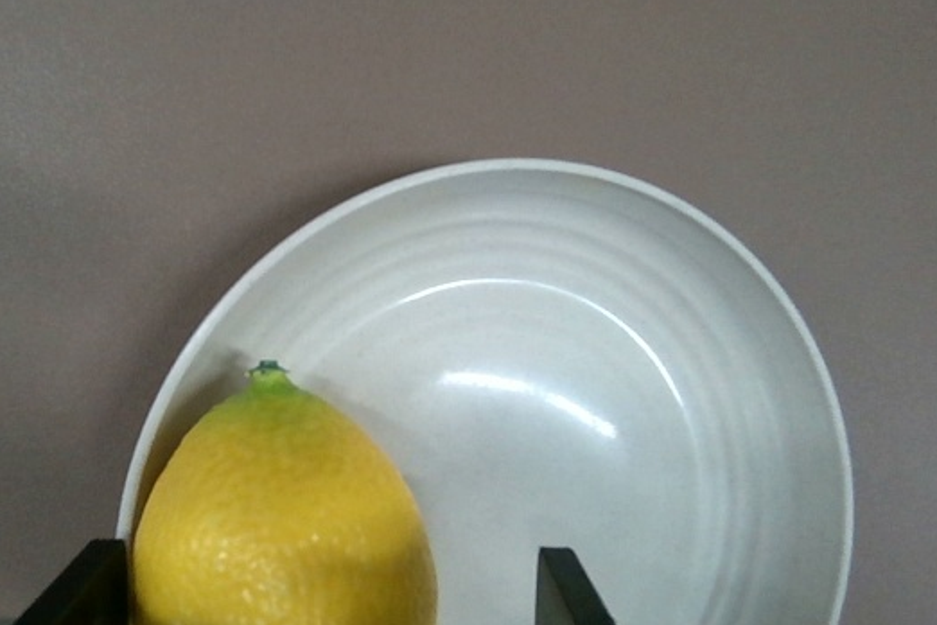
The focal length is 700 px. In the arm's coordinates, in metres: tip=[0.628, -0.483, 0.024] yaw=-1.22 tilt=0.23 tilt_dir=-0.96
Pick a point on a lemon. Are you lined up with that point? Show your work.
Lemon: pixel (286, 573)
Spot straight below the gripper: (333, 579)
Offset right in the picture ≈ -0.014 m
Offset up in the picture ≈ 0.015 m
Picture right, in the arm's axes = (cos(yaw), sin(yaw)) = (cos(-1.22), sin(-1.22)) = (0.344, -0.939)
Picture up, in the arm's axes = (-sin(yaw), cos(yaw)) = (0.939, 0.344)
Move = offset right × picture right + offset up × picture up = -0.014 × (0.344, -0.939) + 0.015 × (0.939, 0.344) = (0.009, 0.018) m
Target = tip + move = (0.628, -0.483) + (0.009, 0.018) = (0.637, -0.465) m
Distance to move = √(0.009² + 0.018²) = 0.02012 m
Lined up (within 0.02 m)? 0.02012 ≥ 0.02, so no
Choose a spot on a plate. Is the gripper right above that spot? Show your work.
Plate: pixel (580, 370)
Spot straight below the gripper: (333, 579)
Offset right in the picture ≈ 0.072 m
Offset up in the picture ≈ 0.045 m
Picture right, in the arm's axes = (cos(yaw), sin(yaw)) = (cos(-1.22), sin(-1.22)) = (0.344, -0.939)
Picture up, in the arm's axes = (-sin(yaw), cos(yaw)) = (0.939, 0.344)
Move = offset right × picture right + offset up × picture up = 0.072 × (0.344, -0.939) + 0.045 × (0.939, 0.344) = (0.067, -0.052) m
Target = tip + move = (0.628, -0.483) + (0.067, -0.052) = (0.695, -0.535) m
Distance to move = √(0.067² + (-0.052)²) = 0.085 m
Lined up (within 0.02 m)? 0.085 ≥ 0.02, so no
